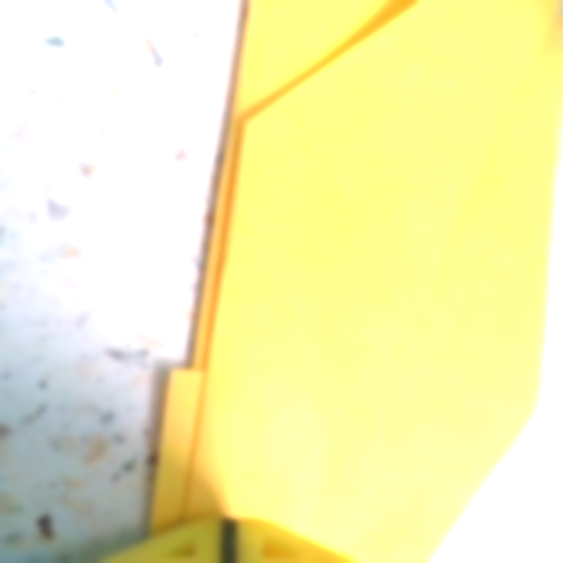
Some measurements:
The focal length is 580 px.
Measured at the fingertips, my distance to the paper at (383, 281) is 5.6 centimetres.
